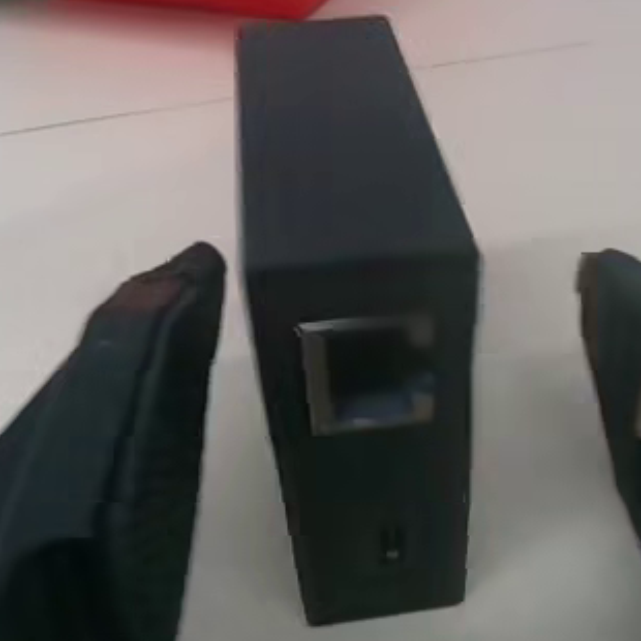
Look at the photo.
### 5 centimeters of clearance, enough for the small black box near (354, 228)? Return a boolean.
true

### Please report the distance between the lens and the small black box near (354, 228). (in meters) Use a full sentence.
The small black box near (354, 228) sits 0.07 meters from the camera.

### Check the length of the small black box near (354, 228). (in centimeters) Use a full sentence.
The true length of the small black box near (354, 228), not its pixel size, is 8 centimeters.

